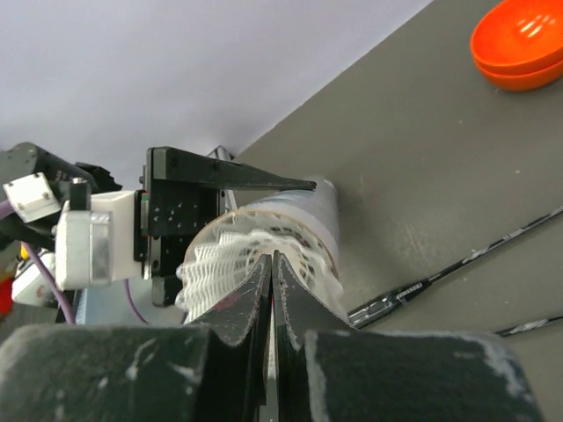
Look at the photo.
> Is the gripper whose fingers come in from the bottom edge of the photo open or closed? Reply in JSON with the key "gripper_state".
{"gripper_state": "closed"}
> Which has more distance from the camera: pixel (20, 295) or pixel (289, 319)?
Pixel (20, 295)
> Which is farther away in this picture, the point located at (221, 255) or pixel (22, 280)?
Pixel (22, 280)
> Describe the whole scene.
A second black robot gripper with white parts and purple cables reaches in from the left, next to a pale tube with white, jagged-edged pieces at its open end. The tube is over a grey surface, with thin black rods and orange bowl-shaped items to the right. Black gripper fingers fill the bottom of the view, and a pale wall or panel is at the top left.
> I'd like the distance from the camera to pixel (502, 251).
0.374 m
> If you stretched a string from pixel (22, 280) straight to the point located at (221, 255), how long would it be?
2.434 m
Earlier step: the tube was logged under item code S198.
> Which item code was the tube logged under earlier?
Item code S198
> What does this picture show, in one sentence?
It shows a robot workspace with a pale tube holding white jagged-edged pieces beside a black gripper, along with black rods and orange bowl-shaped items on a grey surface.
